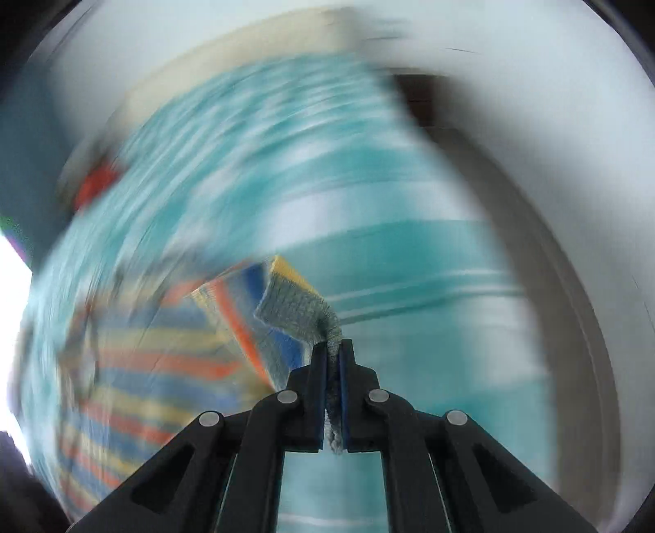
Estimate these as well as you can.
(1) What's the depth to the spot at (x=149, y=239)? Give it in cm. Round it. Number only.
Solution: 35
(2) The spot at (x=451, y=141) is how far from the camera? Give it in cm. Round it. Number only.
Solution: 125
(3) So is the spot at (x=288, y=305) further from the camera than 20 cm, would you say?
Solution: No
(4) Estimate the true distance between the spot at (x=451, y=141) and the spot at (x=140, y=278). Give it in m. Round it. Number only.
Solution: 1.64
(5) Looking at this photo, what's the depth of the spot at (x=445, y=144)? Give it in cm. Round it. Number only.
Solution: 124
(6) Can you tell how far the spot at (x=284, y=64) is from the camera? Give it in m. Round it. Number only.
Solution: 0.93
